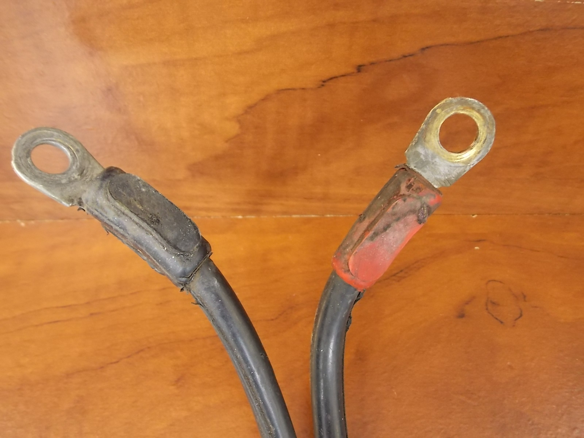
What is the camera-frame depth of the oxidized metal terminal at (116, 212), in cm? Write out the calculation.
Opposite edges: (18, 137), (201, 264)
True size across the view ~ 6.7 cm
Size in the image = sqrt((201 - 18)**2 + (264 - 137)**2) = 223 px
Focal length ~ 460 px
Depth = focal length * true size / size in the image = 460 * 6.7 / 223 = 13.8 cm
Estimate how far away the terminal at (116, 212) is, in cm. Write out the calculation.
Opposite edges: (18, 137), (202, 263)
True size across the view ~ 6.7 cm
Size in the image = sqrt((202 - 18)**2 + (263 - 137)**2) = 223 px
Depth = focal length * true size / size in the image = 460 * 6.7 / 223 = 13.8 cm
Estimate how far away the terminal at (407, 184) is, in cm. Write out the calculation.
Opposite edges: (482, 103), (337, 273)
True size across the view ~ 6.2 cm
Size in the image = sqrt((482 - 337)**2 + (273 - 103)**2) = 223 px
Depth = focal length * true size / size in the image = 460 * 6.2 / 223 = 12.8 cm
